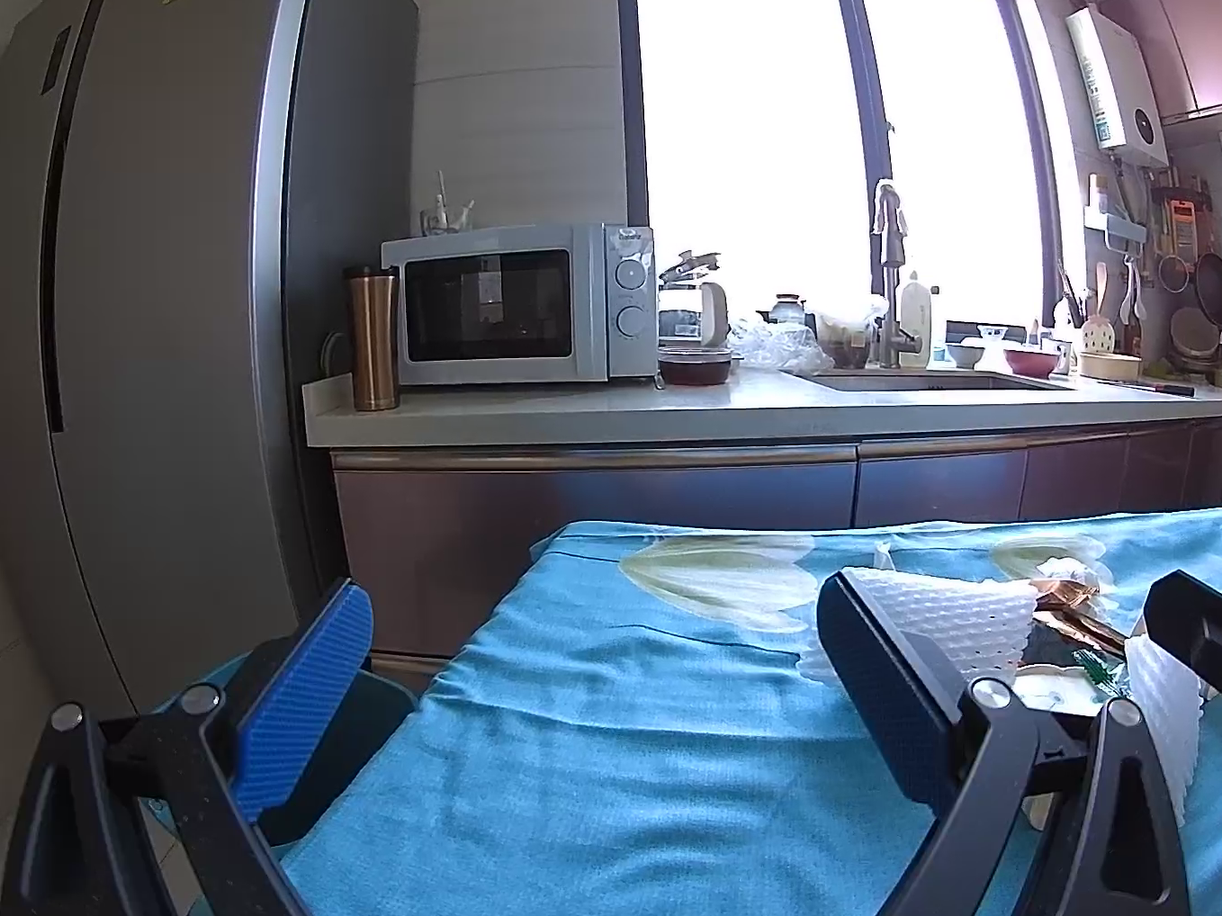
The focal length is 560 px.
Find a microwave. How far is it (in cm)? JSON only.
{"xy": [544, 302], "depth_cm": 84.5}
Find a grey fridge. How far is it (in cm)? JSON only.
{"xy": [194, 144], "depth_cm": 53.0}
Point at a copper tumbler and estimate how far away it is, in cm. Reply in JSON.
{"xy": [370, 286], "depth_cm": 70.4}
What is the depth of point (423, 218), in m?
1.020
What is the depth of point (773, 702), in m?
0.263
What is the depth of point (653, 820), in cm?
18.8
